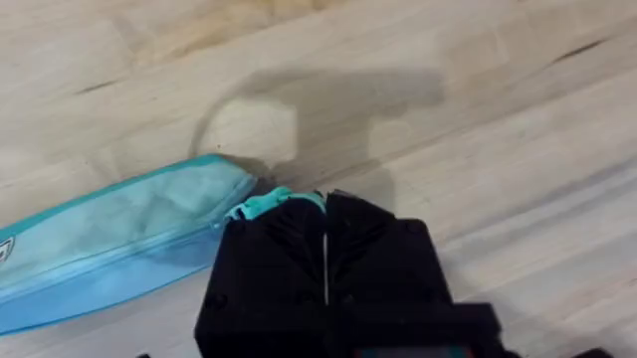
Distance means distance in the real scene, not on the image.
The spot at pixel [81, 244] and the spot at pixel [192, 156] are 10.0 cm apart.
The spot at pixel [252, 14] and the spot at pixel [530, 206] are 29.6 cm apart.
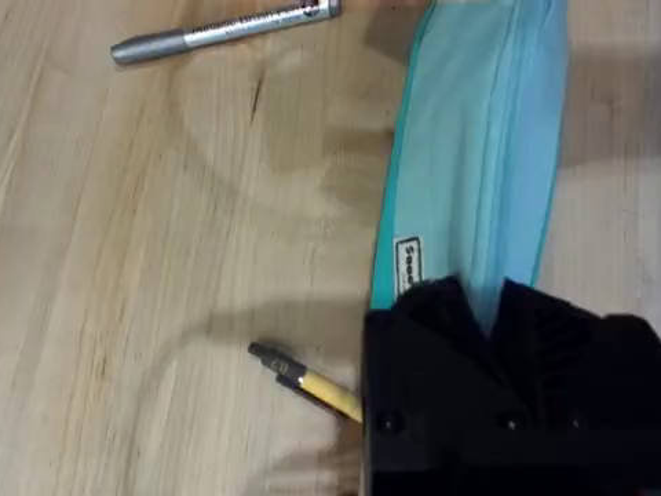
The spot at pixel [79, 292] and the spot at pixel [216, 168] are 10.5 cm apart.
The spot at pixel [351, 171] and the spot at pixel [90, 73] are 17.6 cm apart.
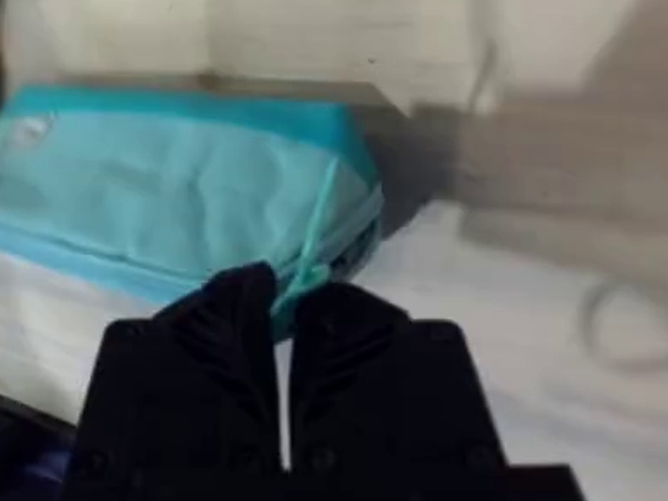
The spot at pixel [297, 19] and the spot at pixel [196, 229] are 10.4 cm apart.
The spot at pixel [592, 304] and the spot at pixel [568, 141] are 7.2 cm apart.
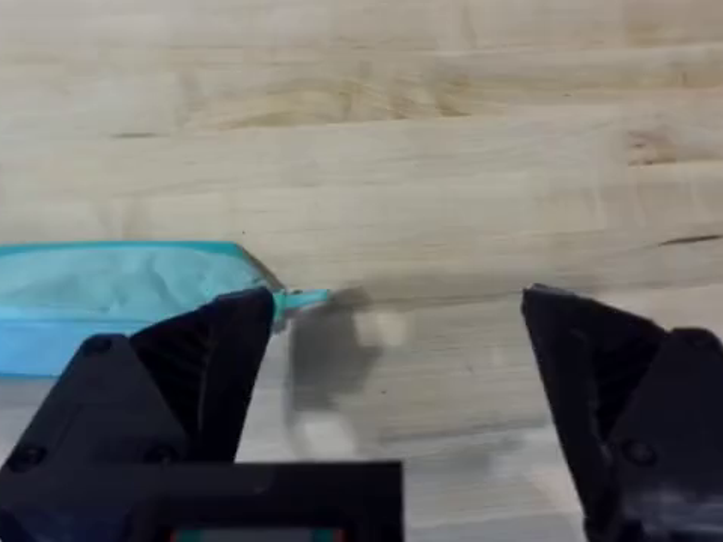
The spot at pixel [220, 113] and the spot at pixel [98, 276] are 15.2 cm apart.
The spot at pixel [258, 216] and the spot at pixel [53, 152] are 14.8 cm apart.
